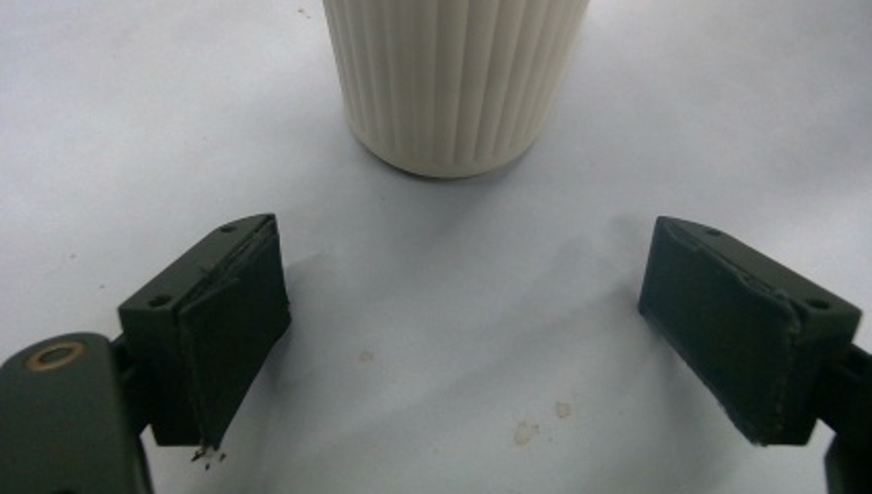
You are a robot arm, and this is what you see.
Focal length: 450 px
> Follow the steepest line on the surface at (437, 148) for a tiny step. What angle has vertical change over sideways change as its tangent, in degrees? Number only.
85
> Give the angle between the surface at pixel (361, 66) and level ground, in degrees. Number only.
87
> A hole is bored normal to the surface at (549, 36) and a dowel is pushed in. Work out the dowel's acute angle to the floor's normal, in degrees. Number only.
90
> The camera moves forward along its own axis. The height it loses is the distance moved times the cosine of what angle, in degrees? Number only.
25
